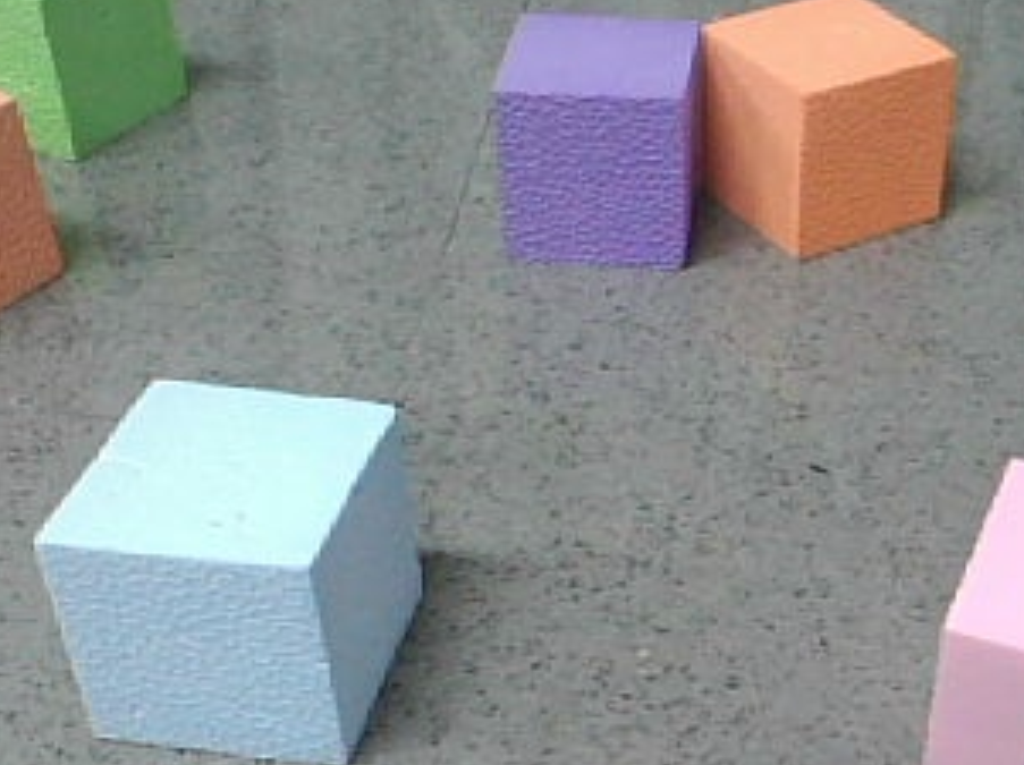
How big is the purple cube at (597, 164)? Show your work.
Actual span ≈ 8.0 cm
Edges: (597, 18), (597, 263)
Apparent span = 263 − 18 = 245 px
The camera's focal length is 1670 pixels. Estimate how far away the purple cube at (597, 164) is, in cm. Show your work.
Distance = focal length × actual span ÷ apparent span = 1670 × 8.0 ÷ 245 = 54.5 cm
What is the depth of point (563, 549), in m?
0.436
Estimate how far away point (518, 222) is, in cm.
54.2
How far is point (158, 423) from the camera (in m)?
0.378
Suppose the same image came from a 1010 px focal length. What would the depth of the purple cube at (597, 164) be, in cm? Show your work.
Distance = focal length × actual span ÷ apparent span = 1010 × 8.0 ÷ 245 = 33.0 cm
